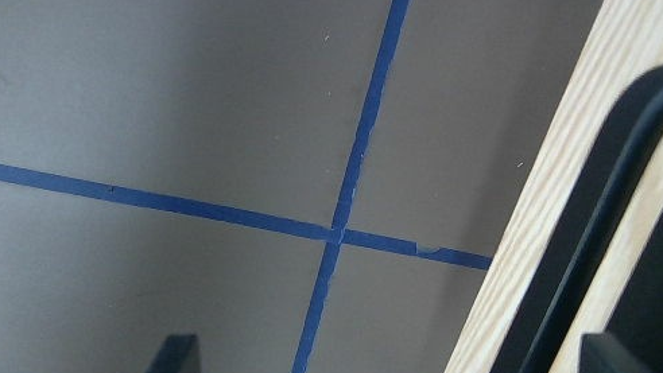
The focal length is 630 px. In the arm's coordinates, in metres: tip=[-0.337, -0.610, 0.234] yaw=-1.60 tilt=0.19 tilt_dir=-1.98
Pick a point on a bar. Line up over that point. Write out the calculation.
Bar: at (574, 280)
Spot straight below the gripper: (301, 158)
Gap right in the image ≈ 0.032 m
Gap up in the image ≈ 0.028 m (as if seen from straight overhead; perspective puts the point's pixel below the landing spot)
Image right, in the arm's axes = (cos(yaw), sin(yaw)) = (cos(-1.60), sin(-1.60)) = (-0.029, -1.000)
Image up, in the arm's axes = (-sin(yaw), cos(yaw)) = (1.000, -0.029)
Move = gap right × image right + gap up × image up = 0.032 × (-0.029, -1.000) + 0.028 × (1.000, -0.029) = (0.027, -0.033) m
Goal = tip + move = (-0.337, -0.610) + (0.027, -0.033) = (-0.310, -0.643) m
Length of the move = √(0.027² + (-0.033)²) = 0.043 m
Lined up to begin with (within 0.02 m)? 0.043 ≥ 0.02, so no
